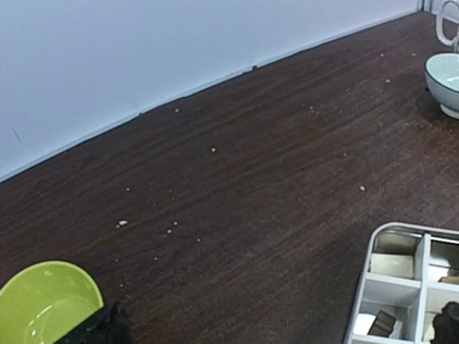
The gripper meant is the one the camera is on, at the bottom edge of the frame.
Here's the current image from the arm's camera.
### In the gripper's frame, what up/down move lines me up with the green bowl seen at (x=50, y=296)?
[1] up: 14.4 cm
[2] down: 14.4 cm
[2]

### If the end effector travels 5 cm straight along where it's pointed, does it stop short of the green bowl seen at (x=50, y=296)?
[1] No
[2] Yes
[2]

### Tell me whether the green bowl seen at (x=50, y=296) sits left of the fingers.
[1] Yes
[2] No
[1]

